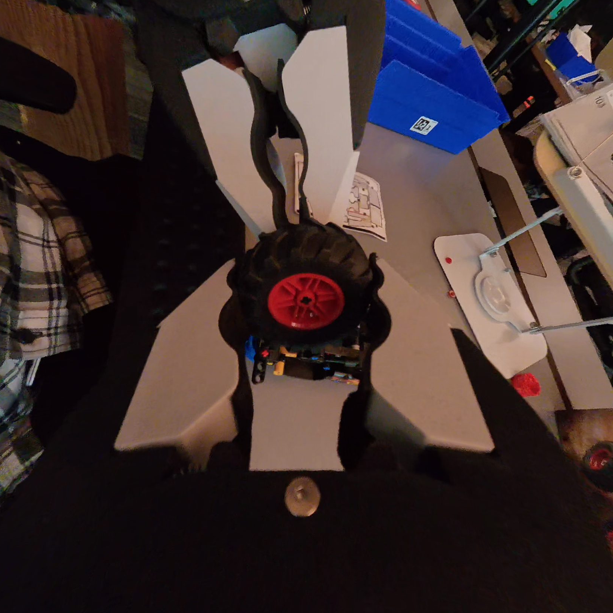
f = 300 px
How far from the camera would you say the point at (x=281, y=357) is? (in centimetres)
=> 25.0 centimetres
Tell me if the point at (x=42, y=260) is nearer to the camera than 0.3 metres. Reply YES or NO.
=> YES
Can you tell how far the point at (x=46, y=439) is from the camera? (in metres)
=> 0.266 metres
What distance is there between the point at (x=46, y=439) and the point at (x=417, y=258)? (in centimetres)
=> 46.0 centimetres
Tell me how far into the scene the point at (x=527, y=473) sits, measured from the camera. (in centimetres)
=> 5.9 centimetres
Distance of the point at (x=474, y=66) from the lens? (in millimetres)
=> 574 millimetres
